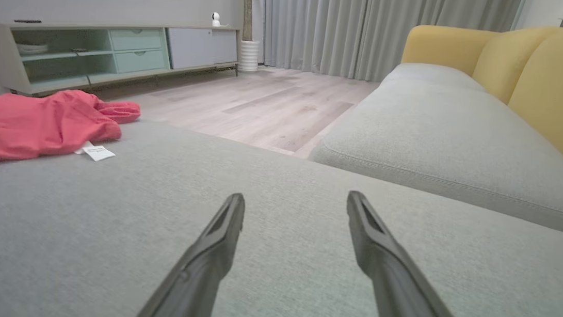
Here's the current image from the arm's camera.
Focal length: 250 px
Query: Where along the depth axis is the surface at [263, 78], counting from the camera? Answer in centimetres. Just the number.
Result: 308.0
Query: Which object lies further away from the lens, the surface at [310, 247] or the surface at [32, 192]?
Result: surface at [32, 192]
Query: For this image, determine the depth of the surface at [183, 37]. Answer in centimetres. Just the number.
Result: 225.0
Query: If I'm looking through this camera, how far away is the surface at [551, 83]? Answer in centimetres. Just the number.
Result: 78.9
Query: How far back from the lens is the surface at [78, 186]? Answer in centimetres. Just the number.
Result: 26.8
